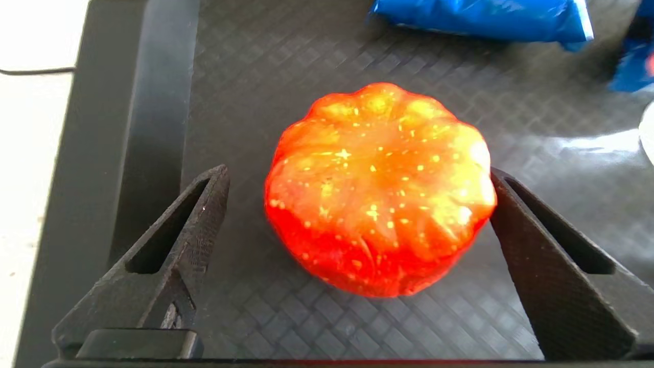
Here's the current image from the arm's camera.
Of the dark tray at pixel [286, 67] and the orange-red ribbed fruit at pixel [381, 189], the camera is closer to the orange-red ribbed fruit.
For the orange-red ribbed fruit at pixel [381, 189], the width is 7.1 centimeters.
